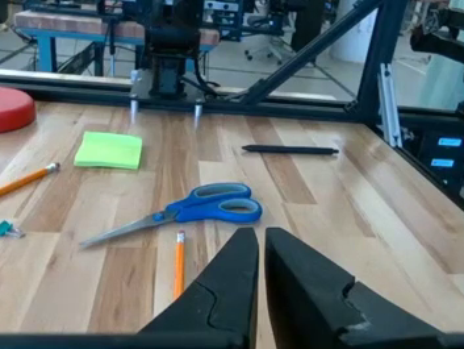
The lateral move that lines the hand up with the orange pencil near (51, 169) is twenty-one centimetres to the left.
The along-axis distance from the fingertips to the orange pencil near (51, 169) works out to thirty-six centimetres.
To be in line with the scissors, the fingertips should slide two centimetres to the left.
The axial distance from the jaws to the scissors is thirty-two centimetres.
